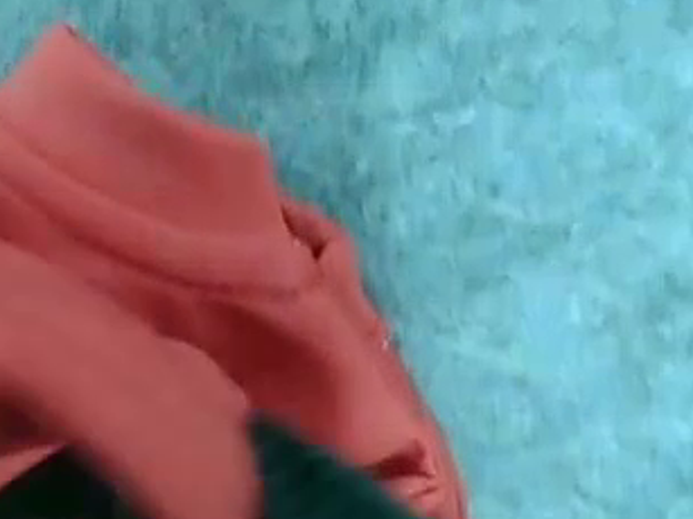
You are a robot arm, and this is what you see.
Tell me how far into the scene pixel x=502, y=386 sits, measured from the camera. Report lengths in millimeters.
188 mm
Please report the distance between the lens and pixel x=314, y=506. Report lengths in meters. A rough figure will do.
0.11 m
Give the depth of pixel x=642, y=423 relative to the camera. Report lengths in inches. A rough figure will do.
7 in
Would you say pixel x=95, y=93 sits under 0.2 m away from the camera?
Yes
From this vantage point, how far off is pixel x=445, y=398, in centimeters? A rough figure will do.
19 cm
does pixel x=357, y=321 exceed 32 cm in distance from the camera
No
